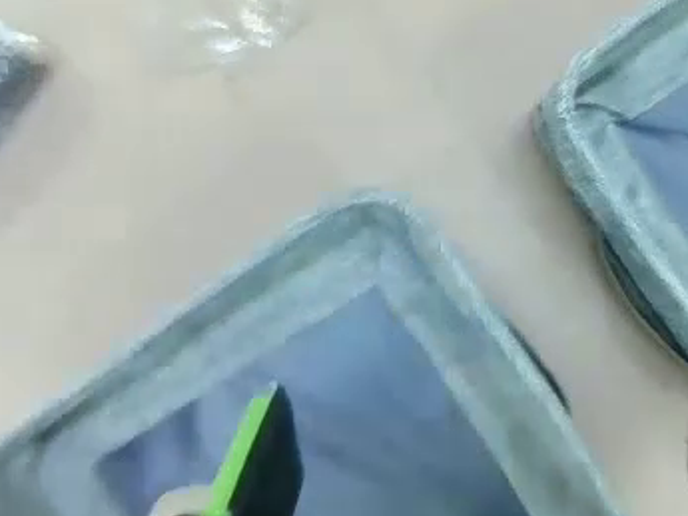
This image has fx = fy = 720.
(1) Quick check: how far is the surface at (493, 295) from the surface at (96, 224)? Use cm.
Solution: About 23.2 cm apart.
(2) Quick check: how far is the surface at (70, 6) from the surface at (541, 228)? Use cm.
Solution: About 31.8 cm apart.
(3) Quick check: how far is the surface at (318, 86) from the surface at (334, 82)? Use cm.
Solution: About 0.9 cm apart.
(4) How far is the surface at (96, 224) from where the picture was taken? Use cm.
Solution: 41.4 cm from the camera.
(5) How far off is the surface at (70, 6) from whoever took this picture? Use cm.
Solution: 42.2 cm or so.
